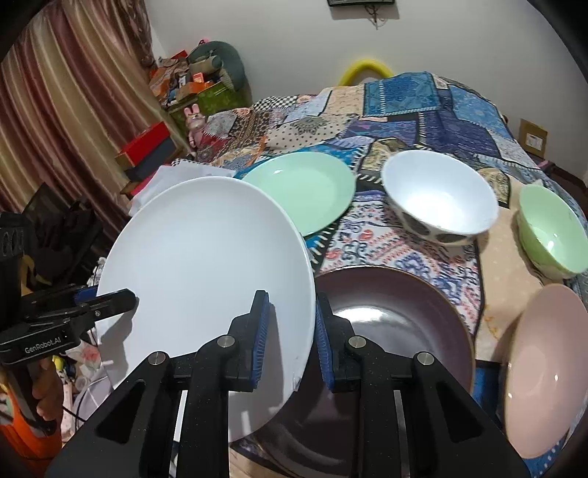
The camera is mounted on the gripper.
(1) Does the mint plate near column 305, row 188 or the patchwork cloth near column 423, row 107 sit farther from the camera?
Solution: the patchwork cloth
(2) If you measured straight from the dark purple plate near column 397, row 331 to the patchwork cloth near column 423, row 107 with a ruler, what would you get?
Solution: 25 in
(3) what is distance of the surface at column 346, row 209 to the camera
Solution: 11 in
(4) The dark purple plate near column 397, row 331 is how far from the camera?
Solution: 7 in
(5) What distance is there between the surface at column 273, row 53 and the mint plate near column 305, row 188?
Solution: 60 in
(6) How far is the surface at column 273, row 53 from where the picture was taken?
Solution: 46 in
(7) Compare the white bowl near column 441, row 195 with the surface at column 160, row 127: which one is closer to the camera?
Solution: the white bowl near column 441, row 195
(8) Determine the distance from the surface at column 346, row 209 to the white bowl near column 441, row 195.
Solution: 5 in
